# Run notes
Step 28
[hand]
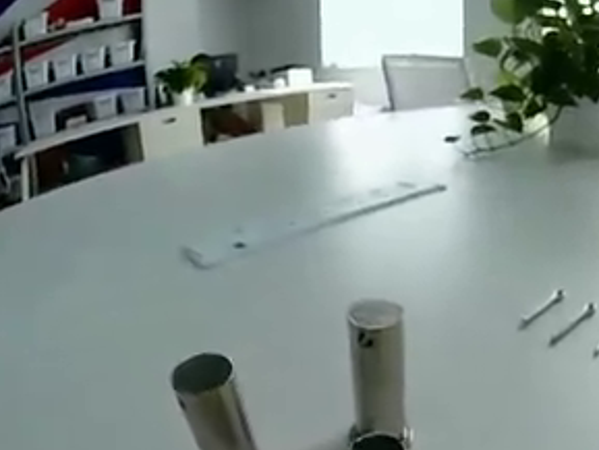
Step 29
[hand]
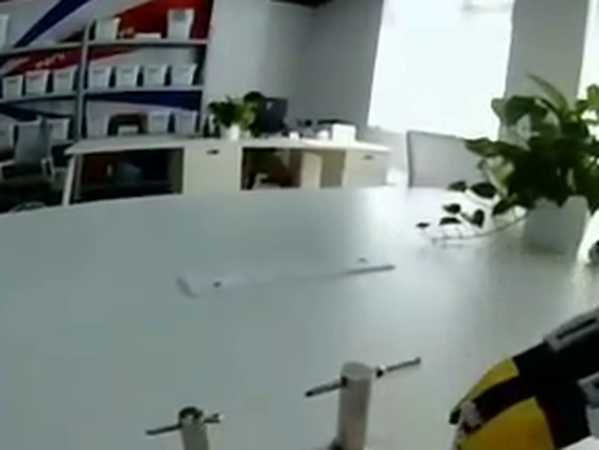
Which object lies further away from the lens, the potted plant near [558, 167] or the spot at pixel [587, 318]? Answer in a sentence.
That's the potted plant near [558, 167].
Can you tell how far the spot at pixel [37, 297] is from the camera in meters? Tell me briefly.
About 0.46 metres.
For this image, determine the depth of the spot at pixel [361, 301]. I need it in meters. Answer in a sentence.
I'd say 0.49 metres.
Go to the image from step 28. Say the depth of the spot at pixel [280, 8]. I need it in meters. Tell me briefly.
Depth: 4.79 metres.
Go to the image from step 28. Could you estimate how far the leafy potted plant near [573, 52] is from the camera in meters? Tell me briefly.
Roughly 0.60 metres from the viewpoint.
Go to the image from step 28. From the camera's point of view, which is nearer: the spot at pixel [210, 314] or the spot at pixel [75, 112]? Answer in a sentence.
It's the spot at pixel [210, 314].
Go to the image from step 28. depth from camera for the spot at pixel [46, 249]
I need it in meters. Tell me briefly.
0.45 metres from the camera.
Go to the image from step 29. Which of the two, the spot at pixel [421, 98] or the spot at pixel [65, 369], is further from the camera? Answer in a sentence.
My answer is the spot at pixel [421, 98].
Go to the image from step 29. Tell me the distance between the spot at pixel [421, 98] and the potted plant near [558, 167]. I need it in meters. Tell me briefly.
About 3.37 metres, straight-line.
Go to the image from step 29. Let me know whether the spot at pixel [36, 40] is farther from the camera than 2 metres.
Yes.
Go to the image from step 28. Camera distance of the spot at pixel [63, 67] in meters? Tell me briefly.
4.16 metres or so.
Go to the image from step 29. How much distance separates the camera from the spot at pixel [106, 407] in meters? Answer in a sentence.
It's 0.28 metres away.
